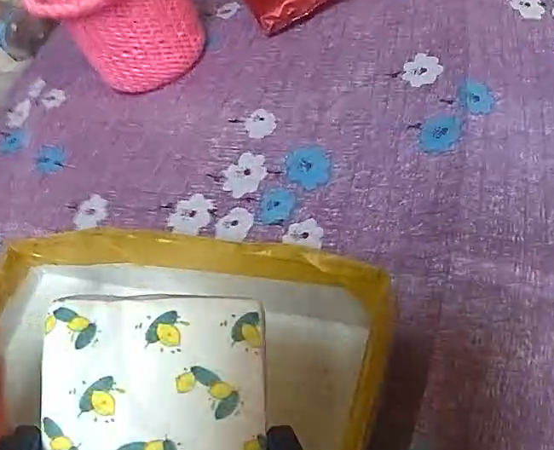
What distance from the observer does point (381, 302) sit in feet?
0.51

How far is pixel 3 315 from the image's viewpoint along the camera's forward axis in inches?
9.02

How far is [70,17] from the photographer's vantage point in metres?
0.27

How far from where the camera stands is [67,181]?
29.5 centimetres

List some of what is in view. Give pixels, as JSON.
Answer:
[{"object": "white foam box", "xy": [361, 323]}]

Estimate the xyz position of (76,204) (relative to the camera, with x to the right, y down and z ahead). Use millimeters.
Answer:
(-113, -14, 282)

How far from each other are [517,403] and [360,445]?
0.214ft

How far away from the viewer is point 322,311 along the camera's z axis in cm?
17.7

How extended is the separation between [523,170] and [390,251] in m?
0.07

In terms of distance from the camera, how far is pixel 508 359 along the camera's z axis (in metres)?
0.17

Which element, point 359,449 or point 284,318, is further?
point 284,318

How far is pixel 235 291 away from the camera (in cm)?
18.8

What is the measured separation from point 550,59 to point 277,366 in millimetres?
219

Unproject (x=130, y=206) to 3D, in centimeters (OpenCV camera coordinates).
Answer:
(-7.6, -1.0, 26.9)

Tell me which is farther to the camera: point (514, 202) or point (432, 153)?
point (432, 153)

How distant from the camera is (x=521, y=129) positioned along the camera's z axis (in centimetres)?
22.6

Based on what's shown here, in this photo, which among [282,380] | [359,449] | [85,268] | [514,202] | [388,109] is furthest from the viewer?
[388,109]

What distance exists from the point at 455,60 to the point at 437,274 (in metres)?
0.13
